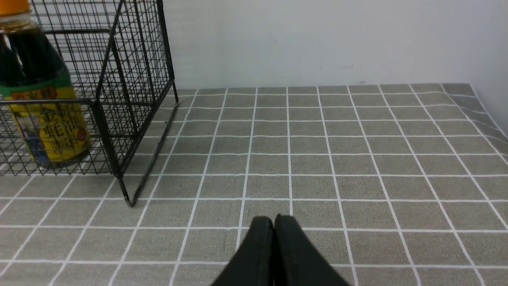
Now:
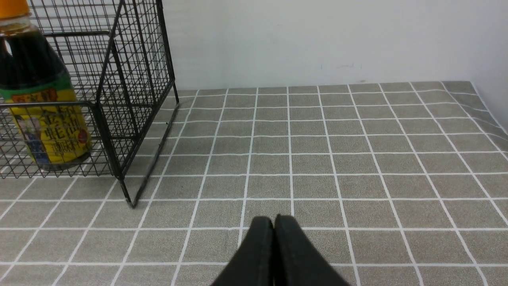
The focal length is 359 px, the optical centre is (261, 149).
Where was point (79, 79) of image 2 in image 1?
[78, 77]
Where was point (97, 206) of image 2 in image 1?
[95, 204]
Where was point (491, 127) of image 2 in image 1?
[489, 130]
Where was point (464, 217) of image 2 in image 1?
[462, 219]
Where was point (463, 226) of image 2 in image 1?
[461, 228]
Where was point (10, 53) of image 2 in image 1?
[10, 50]
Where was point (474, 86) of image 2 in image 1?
[473, 88]
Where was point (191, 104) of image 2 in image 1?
[190, 103]
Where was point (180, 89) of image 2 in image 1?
[180, 88]
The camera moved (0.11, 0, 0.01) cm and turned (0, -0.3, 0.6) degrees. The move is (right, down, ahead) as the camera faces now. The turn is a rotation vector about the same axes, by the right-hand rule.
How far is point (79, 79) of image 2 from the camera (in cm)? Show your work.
Same point in image 1: (78, 77)
Lens distortion: small
With the camera's turn undone = (78, 77) rotated by (0, 0.3, -0.6) degrees = (80, 79)
Parallax in x = 80 − 79 = 1 px, too small to triangulate
Depth by eye ≈ 58.4 cm
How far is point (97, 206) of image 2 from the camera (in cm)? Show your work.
Same point in image 1: (95, 204)
Lens distortion: small
With the camera's turn undone = (95, 204) rotated by (0, 0.3, -0.6) degrees = (98, 206)
Parallax in x = 98 − 97 = 1 px, too small to triangulate
Depth by eye ≈ 37.1 cm
